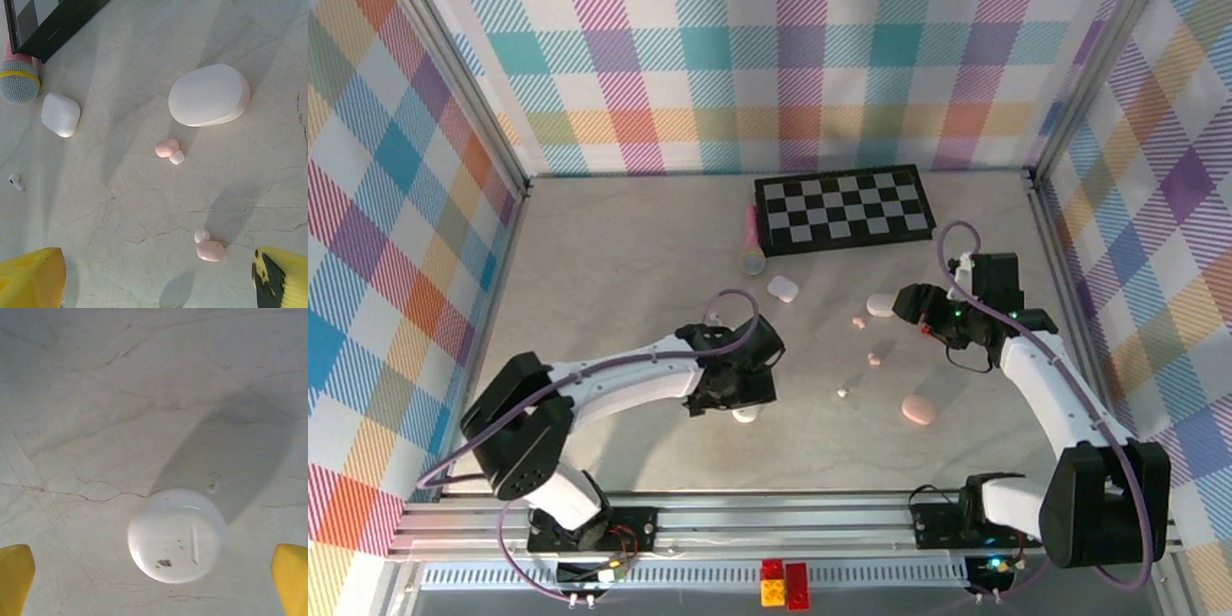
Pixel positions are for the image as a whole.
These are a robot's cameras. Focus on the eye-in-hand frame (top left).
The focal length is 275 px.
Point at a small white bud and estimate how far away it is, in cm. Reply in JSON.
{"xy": [16, 180], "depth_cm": 39.6}
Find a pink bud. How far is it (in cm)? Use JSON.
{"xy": [209, 249], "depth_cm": 20.9}
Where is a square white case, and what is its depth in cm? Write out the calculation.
Location: (60, 114)
Edges: (54, 132), (65, 96)
Apparent size = sqrt((65 - 54)^2 + (132 - 96)^2) = 38 px
Physical size ≈ 4.3 cm
Depth = focal length * physical size / apparent size = 275 * 4.3 / 38 = 31.1 cm
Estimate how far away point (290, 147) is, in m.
0.18
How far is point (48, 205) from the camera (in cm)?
35.8
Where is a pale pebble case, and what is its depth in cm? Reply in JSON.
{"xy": [209, 95], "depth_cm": 19.3}
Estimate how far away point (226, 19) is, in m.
0.21
